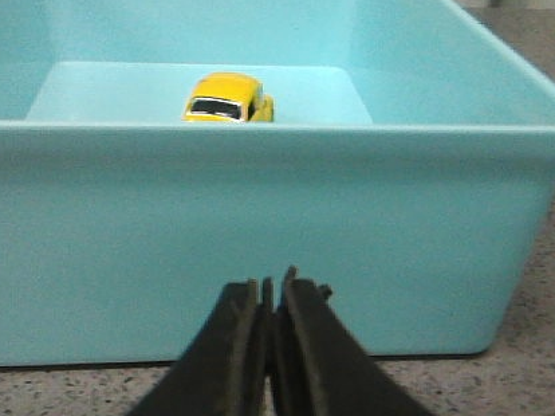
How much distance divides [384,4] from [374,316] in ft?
0.783

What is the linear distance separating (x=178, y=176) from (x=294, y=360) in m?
0.104

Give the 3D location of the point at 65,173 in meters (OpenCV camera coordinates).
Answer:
(-0.061, -0.010, 0.189)

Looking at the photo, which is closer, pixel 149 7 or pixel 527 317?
pixel 527 317

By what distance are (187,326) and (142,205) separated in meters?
0.055

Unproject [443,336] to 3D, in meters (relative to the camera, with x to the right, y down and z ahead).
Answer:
(0.061, 0.047, 0.248)

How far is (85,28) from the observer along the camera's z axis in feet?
1.527

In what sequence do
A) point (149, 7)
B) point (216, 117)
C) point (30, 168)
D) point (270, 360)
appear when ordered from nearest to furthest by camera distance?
point (270, 360) → point (30, 168) → point (216, 117) → point (149, 7)

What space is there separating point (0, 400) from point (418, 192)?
15.7 cm

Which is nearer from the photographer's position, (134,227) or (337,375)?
(337,375)

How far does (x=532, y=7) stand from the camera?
2.292 feet

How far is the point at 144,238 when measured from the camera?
206 mm

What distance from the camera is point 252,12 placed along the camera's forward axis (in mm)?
472

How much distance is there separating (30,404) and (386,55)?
0.278 metres

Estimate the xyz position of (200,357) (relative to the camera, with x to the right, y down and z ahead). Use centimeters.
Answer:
(-1.1, 2.0, 9.1)

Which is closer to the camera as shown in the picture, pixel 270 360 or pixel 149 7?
pixel 270 360

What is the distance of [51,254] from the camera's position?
206mm

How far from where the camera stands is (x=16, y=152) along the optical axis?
0.182m

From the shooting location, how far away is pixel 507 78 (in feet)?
0.816

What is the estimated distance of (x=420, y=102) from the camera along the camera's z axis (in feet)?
1.113

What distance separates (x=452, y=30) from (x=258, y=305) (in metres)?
0.230

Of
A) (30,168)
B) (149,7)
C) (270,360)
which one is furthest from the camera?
(149,7)

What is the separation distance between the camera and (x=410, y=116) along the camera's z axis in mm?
353
